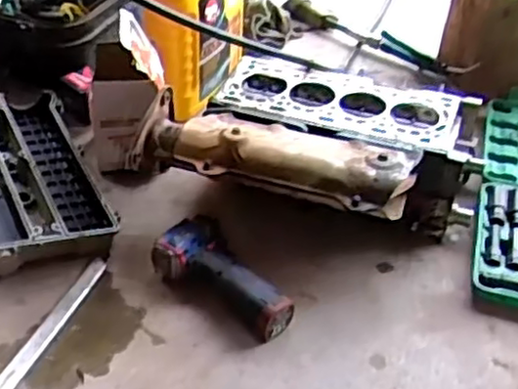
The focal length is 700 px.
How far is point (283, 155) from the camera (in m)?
0.914
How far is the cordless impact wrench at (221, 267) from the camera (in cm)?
92.8
